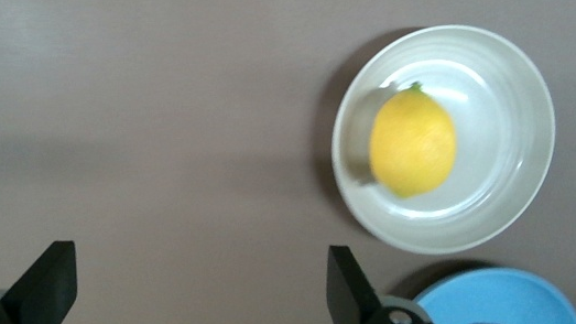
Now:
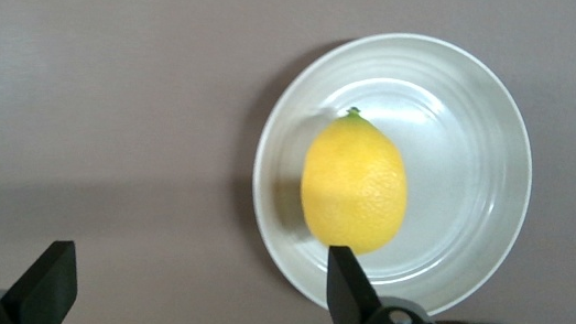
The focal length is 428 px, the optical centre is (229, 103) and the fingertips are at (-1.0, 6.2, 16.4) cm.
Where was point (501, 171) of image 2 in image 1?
[529, 141]
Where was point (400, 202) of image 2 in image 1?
[451, 156]
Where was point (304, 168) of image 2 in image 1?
[374, 127]
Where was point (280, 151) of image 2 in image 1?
[352, 114]
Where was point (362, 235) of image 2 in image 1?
[419, 179]
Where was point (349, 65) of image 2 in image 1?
[413, 48]
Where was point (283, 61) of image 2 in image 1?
[359, 43]
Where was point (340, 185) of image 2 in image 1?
[405, 140]
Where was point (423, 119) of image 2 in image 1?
[469, 94]
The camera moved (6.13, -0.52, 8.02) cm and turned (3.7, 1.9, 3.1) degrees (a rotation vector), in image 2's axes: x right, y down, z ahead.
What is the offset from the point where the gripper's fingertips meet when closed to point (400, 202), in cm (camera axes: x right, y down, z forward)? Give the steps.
Match in image 1: (451, 156)
Lens distortion: small
Corrected for the turn = (451, 156) rotated by (-3.7, -1.9, -3.1) degrees = (438, 172)
Parallax in x = 438 − 400 = 38 px
Pixels from centre = 438 − 229 = 209 px
Depth = (focal length × move right − pixels from centre × move ahead) / parallax = (428 × 6.13 − 209 × 8.02) / 38 = (2623.64 − 1676.18) / 38 = 947.46 / 38 = 24.9 cm
Right of the camera = (x − centre x) × depth / focal length = (400 − 229) × 24.9 / 428 = 9.9 cm
Down from the camera = (y − centre y) × depth / focal length = (202 − 103) × 24.9 / 428 = 5.8 cm
Offset = (right, down, depth) − fingertips = (9.9, 5.8, 24.9) − (-1.0, 6.2, 16.4) = (10.9, -0.4, 8.5) cm
Between the fingers? no
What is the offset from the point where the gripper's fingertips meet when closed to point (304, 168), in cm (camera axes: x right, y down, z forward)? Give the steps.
Match in image 1: (374, 127)
Lens distortion: small
Corrected for the turn = (374, 127) rotated by (-3.7, -1.9, -3.1) degrees = (361, 147)
Parallax in x = 361 − 304 = 57 px
Pixels from centre = 361 − 229 = 132 px
Depth = (focal length × move right − pixels from centre × move ahead) / parallax = (428 × 6.13 − 132 × 8.02) / 57 = (2623.64 − 1058.64) / 57 = 1565 / 57 = 27.5 cm
Right of the camera = (x − centre x) × depth / focal length = (304 − 229) × 27.5 / 428 = 4.8 cm
Down from the camera = (y − centre y) × depth / focal length = (168 − 103) × 27.5 / 428 = 4.2 cm
Offset = (right, down, depth) − fingertips = (4.8, 4.2, 27.5) − (-1.0, 6.2, 16.4) = (5.8, -2.0, 11.1) cm
Between the fingers? no
